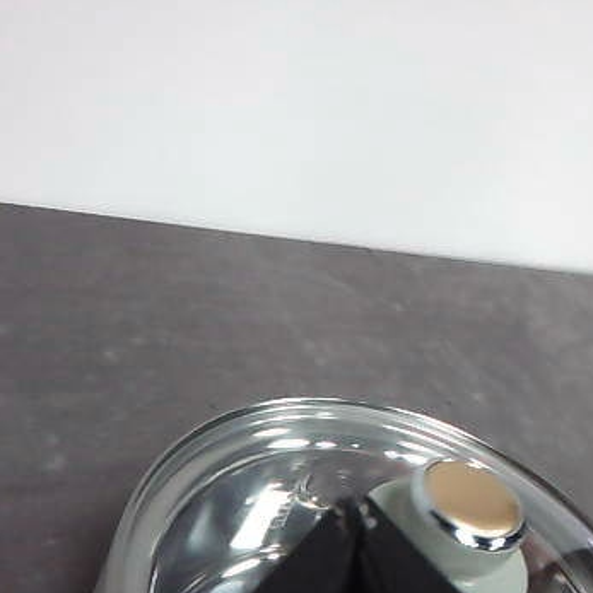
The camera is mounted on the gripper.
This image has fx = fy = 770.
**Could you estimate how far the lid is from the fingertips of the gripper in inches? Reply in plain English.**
9.1 in in a straight line.

